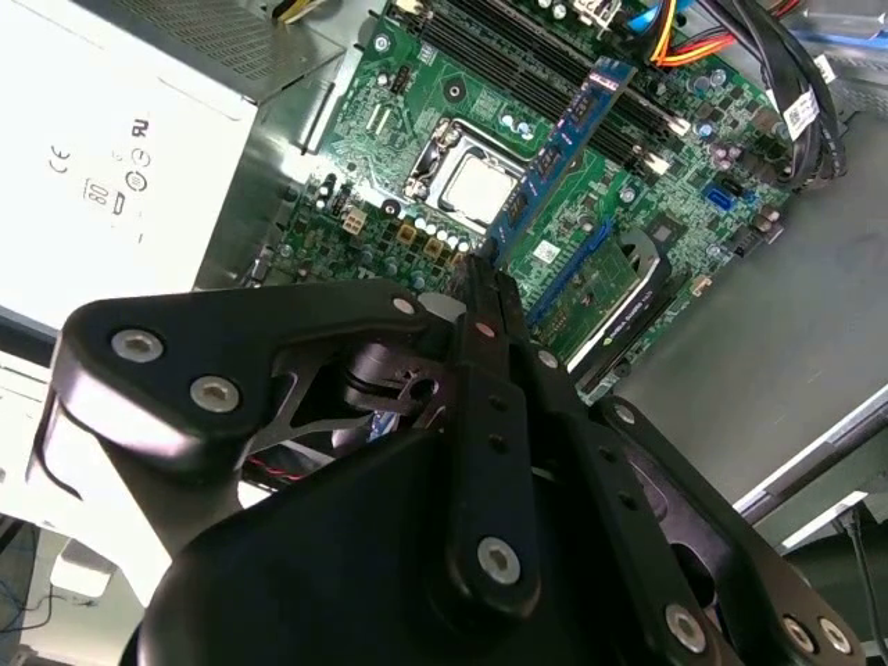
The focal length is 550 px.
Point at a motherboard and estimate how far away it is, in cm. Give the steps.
Pixel: (461, 89)
Edge pixels: (341, 99), (746, 253)
Size in the image = sqrt((746 - 341)^2 + (253 - 99)^2) = 433 px
Real size: about 24.7 cm
Depth = focal length * real size / size in the image = 550 * 24.7 / 433 = 31.4 cm
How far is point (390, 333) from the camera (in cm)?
11.4
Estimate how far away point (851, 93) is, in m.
0.266
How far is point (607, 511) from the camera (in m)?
0.082
